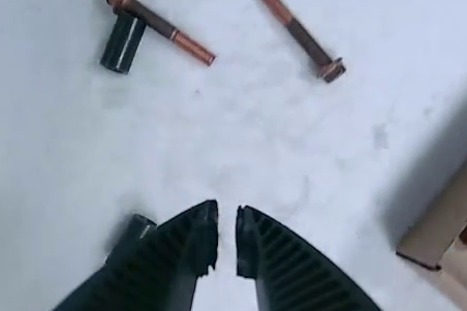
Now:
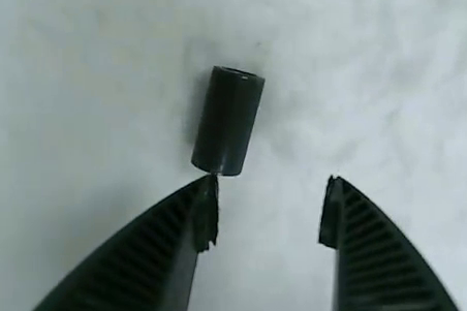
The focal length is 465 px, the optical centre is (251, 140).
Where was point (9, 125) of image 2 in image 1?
[0, 204]
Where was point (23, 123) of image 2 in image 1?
[9, 205]
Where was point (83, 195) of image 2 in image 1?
[31, 259]
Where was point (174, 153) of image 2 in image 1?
[98, 249]
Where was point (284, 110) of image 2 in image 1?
hidden
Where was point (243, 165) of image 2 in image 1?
hidden
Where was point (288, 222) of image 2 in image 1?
hidden
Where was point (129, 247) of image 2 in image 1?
on the gripper
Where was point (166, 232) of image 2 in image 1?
on the gripper
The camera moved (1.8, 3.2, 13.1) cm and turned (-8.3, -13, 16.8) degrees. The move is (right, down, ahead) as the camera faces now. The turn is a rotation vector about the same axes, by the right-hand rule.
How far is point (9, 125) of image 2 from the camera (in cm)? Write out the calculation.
Same point in image 1: (0, 204)
Lens distortion: small
Corrected for the turn = (0, 204) rotated by (8.3, 13, -16.8) degrees = (141, 183)
Parallax in x = 141 - 9 = 132 px
Pixels from centre = 141 - 251 = -110 px
Depth = (focal length × move right - pixels from centre × move ahead) / parallax = (465 × 1.8 - (-110) × 13.1) / 132 = (837 - (-1441)) / 132 = 2278 / 132 = 17.3 cm
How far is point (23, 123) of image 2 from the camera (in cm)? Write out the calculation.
Same point in image 1: (9, 205)
Lens distortion: small
Corrected for the turn = (9, 205) rotated by (8.3, 13, -16.8) degrees = (149, 182)
Parallax in x = 149 - 23 = 126 px
Pixels from centre = 149 - 251 = -102 px
Depth = (focal length × move right - pixels from centre × move ahead) / parallax = (465 × 1.8 - (-102) × 13.1) / 126 = (837 - (-1336.2)) / 126 = 2173.2 / 126 = 17.2 cm
